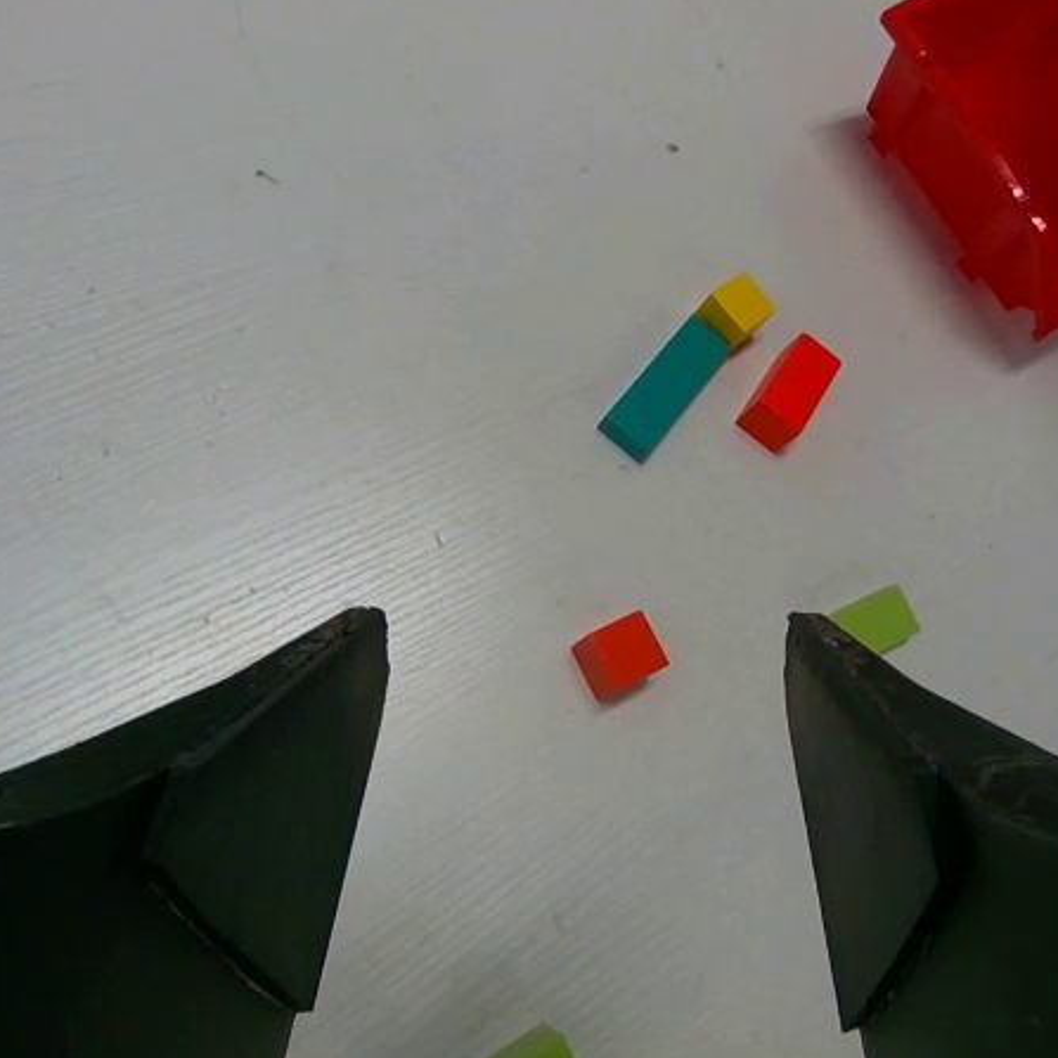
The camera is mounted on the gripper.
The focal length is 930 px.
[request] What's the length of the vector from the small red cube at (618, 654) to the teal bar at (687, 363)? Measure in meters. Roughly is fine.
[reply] 0.15 m
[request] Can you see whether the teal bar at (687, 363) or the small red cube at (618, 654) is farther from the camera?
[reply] The teal bar
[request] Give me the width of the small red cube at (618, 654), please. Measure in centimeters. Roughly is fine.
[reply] 3 cm
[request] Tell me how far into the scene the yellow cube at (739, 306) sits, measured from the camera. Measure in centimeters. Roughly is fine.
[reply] 43 cm
